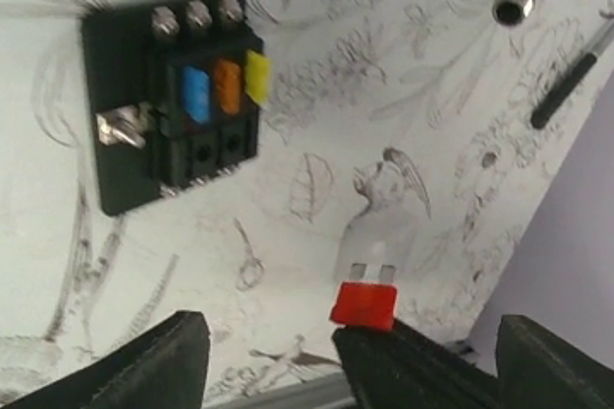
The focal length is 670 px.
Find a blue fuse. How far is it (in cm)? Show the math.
Location: (195, 81)
Edges: (195, 69), (195, 122)
Span in the image = 122 - 69 = 53 px
Physical span ~ 2.0 cm
Distance = focal length * physical span / span in the image = 670 * 2.0 / 53 = 25.3 cm
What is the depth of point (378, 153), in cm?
41.6
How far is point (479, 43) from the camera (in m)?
0.437
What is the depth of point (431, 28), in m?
0.390
